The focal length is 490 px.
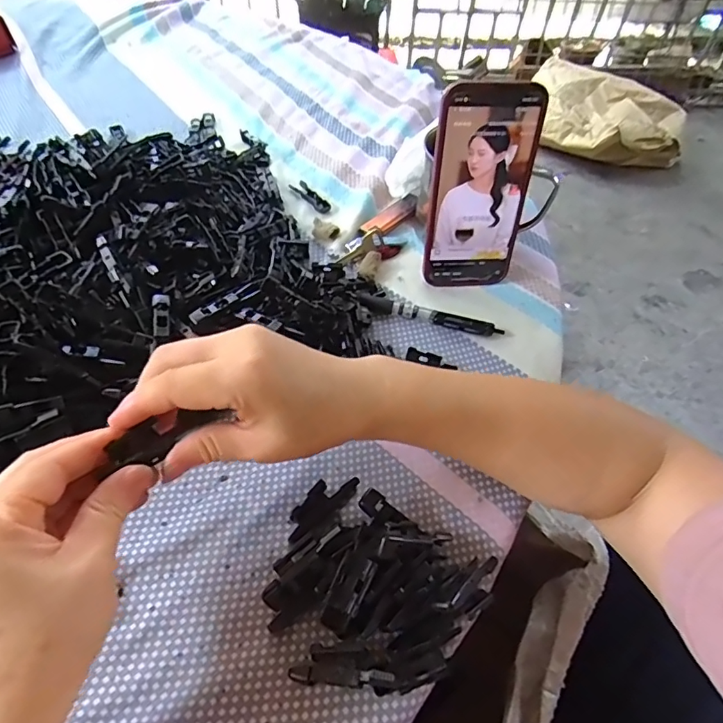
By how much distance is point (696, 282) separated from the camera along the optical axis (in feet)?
5.612

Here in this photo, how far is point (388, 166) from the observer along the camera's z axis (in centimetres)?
51.9

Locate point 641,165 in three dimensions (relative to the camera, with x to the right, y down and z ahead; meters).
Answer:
(1.188, -0.834, 2.097)

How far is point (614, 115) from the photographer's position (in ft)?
6.770

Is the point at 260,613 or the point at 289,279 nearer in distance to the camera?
the point at 260,613

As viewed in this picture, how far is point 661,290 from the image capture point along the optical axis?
64.95 inches

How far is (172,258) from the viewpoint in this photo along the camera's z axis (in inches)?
15.73

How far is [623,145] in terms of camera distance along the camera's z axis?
6.521 ft

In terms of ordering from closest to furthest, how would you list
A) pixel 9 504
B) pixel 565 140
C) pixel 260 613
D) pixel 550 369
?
pixel 9 504, pixel 260 613, pixel 550 369, pixel 565 140

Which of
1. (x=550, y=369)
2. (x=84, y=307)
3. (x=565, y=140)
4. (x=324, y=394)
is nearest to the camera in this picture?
(x=324, y=394)

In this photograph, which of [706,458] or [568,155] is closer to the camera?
[706,458]

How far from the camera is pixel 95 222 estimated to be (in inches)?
16.13

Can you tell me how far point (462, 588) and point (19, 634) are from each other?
0.650 feet

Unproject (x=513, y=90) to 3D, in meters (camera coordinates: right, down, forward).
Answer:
(0.107, -0.190, 0.346)

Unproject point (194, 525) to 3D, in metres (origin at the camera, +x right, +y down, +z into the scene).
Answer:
(-0.102, 0.100, 0.301)

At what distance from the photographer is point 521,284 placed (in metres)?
0.450

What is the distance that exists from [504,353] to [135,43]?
2.354 ft

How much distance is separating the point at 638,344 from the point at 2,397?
1.602m

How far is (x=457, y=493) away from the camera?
32.5 centimetres

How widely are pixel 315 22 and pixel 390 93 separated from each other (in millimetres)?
1831

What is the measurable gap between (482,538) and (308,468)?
0.119 meters

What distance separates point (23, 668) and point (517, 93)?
41.3 centimetres
